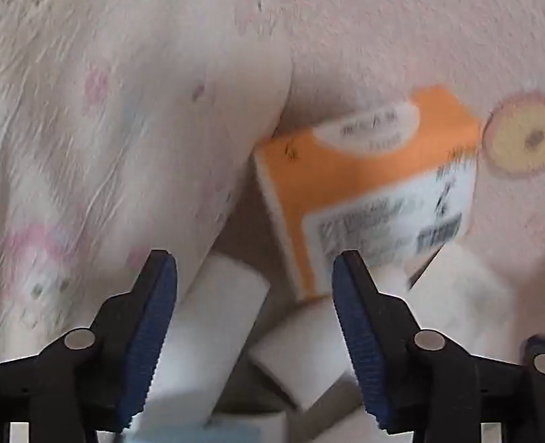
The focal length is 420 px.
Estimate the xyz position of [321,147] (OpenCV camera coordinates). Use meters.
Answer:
(0.023, -0.034, 0.192)

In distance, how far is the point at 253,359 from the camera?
228 mm

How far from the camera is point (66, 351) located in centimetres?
7.8

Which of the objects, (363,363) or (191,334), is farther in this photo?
(191,334)

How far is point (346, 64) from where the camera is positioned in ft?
0.711

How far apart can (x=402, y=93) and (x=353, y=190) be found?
2.94 inches

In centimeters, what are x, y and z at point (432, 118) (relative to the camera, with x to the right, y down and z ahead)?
(8.0, -4.9, 19.0)

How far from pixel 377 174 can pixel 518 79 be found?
4.35 inches

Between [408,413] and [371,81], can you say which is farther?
[371,81]

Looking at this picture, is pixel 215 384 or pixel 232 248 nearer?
pixel 215 384

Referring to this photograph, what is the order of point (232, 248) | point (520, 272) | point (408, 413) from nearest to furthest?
1. point (408, 413)
2. point (232, 248)
3. point (520, 272)

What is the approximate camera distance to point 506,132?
23.0 cm

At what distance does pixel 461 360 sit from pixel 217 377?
5.50 inches

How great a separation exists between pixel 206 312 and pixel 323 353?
75 millimetres

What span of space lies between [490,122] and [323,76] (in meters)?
0.110

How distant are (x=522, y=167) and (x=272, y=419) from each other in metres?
0.226

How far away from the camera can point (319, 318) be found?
233 mm

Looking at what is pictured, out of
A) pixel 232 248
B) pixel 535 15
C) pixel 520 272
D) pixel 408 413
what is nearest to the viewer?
pixel 408 413

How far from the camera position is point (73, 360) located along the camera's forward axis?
0.248ft

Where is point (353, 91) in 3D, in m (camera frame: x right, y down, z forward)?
(0.047, -0.073, 0.226)

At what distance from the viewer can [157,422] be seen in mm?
174

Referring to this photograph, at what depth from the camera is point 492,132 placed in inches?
9.10

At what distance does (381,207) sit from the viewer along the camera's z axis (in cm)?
20.4
